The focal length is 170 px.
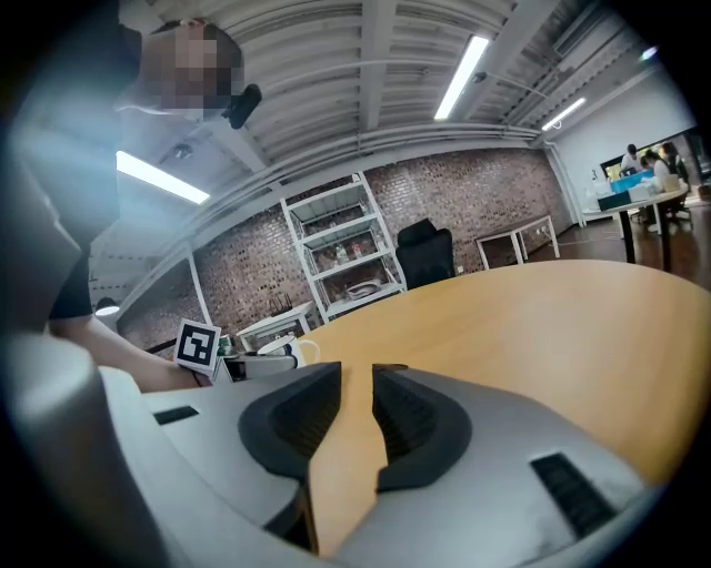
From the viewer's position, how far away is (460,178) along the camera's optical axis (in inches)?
89.53

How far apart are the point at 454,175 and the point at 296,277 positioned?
9.819ft

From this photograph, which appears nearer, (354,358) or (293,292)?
(354,358)

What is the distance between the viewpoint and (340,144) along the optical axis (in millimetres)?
1763

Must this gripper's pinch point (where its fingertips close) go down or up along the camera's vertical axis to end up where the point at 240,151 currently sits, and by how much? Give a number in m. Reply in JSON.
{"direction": "up", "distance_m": 1.450}

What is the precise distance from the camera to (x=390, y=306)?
1.959 feet

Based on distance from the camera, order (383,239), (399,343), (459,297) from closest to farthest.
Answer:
(399,343)
(459,297)
(383,239)

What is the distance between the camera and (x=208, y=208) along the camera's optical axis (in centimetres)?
191.2

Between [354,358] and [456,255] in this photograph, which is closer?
[354,358]

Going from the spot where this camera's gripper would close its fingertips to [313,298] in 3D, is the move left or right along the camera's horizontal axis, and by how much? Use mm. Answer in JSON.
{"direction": "left", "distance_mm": 607}

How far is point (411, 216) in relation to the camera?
7.508 feet

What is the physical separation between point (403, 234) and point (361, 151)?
1585mm

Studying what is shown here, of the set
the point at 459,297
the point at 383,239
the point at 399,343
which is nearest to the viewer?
the point at 399,343

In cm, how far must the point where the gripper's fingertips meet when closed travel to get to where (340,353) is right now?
29.8

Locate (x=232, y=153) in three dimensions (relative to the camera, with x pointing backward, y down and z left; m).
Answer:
(-1.558, -1.643, 1.593)

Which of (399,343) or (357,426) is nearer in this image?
(357,426)

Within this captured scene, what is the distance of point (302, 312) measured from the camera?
155.2 cm

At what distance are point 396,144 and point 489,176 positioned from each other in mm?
1834

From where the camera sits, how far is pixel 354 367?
29.8cm

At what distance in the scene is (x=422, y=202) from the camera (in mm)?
2282

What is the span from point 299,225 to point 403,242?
1.508 m

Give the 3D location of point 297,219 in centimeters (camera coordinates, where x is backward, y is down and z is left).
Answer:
(-208.1, -82.3, 78.7)

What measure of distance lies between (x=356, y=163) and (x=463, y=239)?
2.003m

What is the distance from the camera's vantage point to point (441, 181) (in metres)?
2.274

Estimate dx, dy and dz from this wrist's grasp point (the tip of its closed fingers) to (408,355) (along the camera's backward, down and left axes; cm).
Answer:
(-16.2, 7.4, -9.4)

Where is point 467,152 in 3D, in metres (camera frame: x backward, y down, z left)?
(-2.263, -2.315, -1.970)

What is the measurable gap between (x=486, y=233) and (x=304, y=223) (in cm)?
282.9
